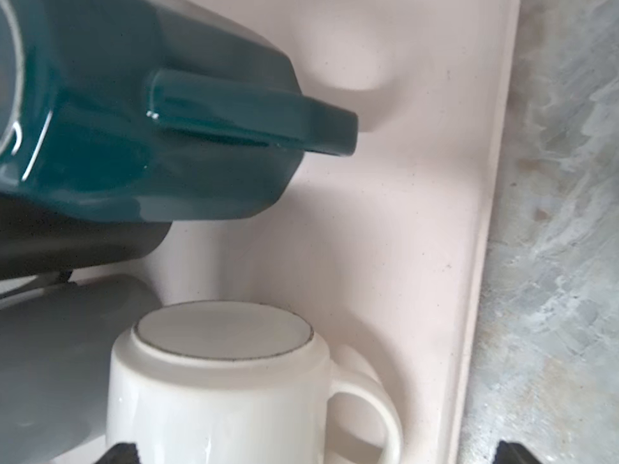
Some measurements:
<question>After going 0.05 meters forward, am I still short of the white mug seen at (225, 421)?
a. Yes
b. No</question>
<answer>b</answer>
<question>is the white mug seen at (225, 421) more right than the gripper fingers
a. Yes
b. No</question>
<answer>b</answer>
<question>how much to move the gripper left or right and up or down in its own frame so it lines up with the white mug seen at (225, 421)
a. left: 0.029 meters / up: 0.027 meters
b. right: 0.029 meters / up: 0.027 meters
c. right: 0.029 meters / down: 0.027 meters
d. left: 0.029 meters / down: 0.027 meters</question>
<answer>d</answer>
